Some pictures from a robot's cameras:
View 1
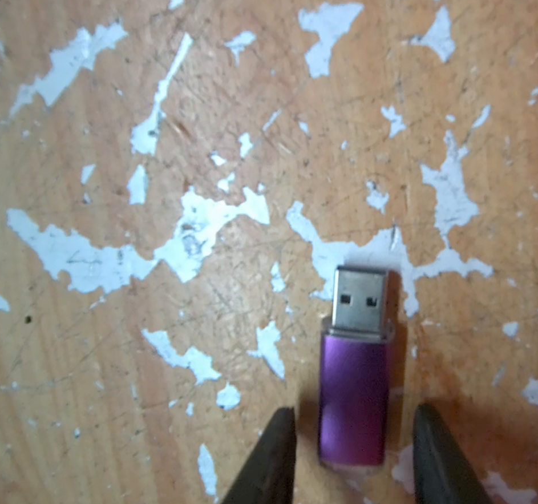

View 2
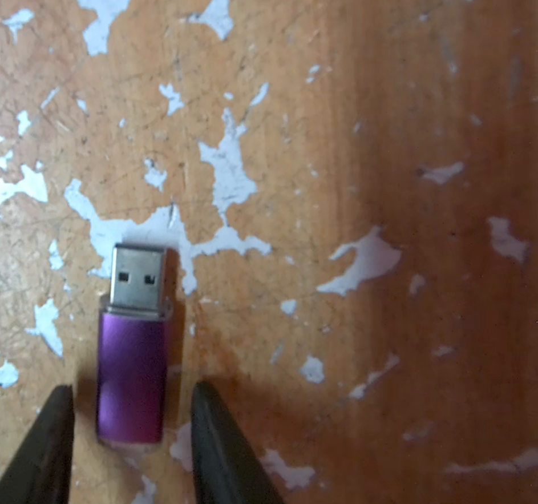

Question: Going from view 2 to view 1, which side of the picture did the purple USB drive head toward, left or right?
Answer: right

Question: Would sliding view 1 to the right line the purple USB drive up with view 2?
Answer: no

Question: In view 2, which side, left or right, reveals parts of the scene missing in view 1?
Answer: right

